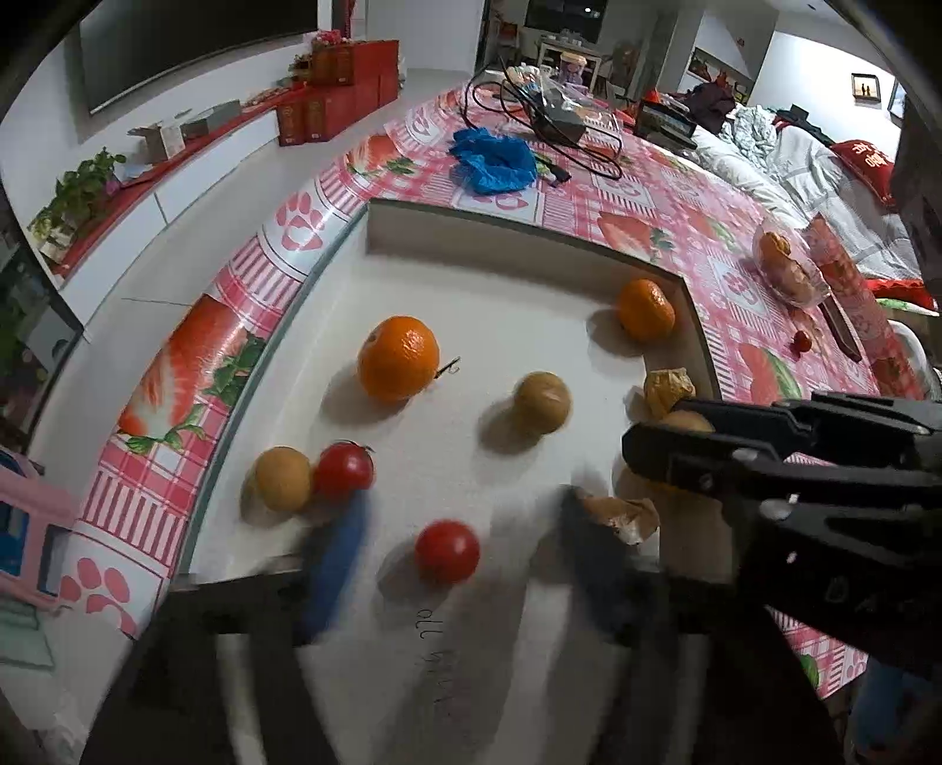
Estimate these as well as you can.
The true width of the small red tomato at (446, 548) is 0.9 inches.
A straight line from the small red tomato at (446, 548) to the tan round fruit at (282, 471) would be 2.4 inches long.
